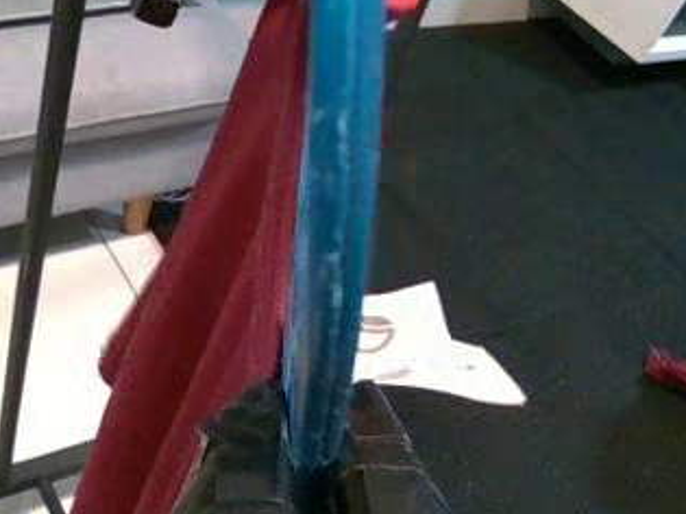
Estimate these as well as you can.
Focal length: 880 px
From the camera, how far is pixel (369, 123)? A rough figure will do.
By my estimate, pixel (369, 123) is 71 millimetres from the camera.
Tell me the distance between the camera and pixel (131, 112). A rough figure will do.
The z-distance from the camera to pixel (131, 112) is 985 millimetres.
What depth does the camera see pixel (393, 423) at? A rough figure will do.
The image puts pixel (393, 423) at a depth of 88 millimetres.
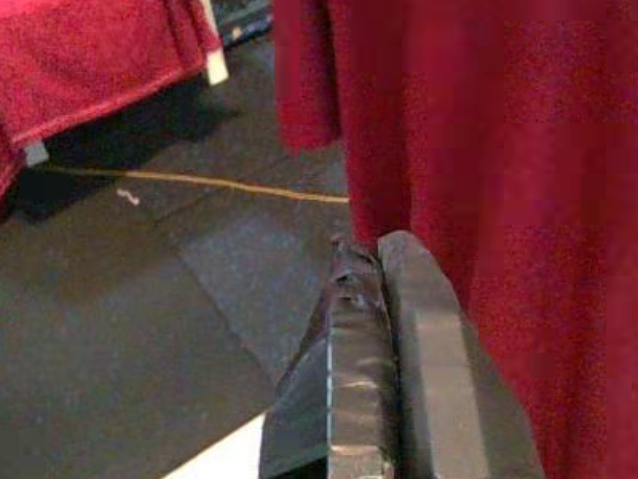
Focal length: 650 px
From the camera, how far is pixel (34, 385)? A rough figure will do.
By my estimate, pixel (34, 385) is 994 millimetres from the camera.
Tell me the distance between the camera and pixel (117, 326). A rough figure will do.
The z-distance from the camera to pixel (117, 326) is 1050 millimetres.
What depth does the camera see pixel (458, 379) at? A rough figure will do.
The image puts pixel (458, 379) at a depth of 70 millimetres.
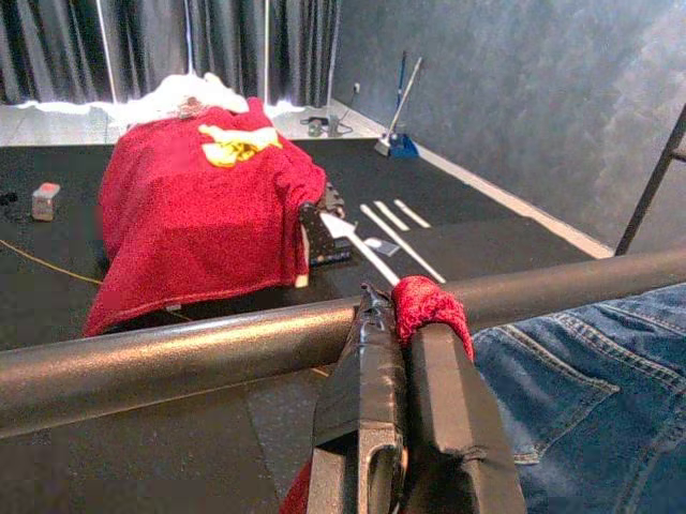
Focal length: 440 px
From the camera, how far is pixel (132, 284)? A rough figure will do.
By my estimate, pixel (132, 284) is 1156 millimetres from the camera.
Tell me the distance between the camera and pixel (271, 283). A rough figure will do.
The z-distance from the camera to pixel (271, 283) is 1254 millimetres.
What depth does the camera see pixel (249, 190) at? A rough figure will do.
The image puts pixel (249, 190) at a depth of 1227 millimetres.
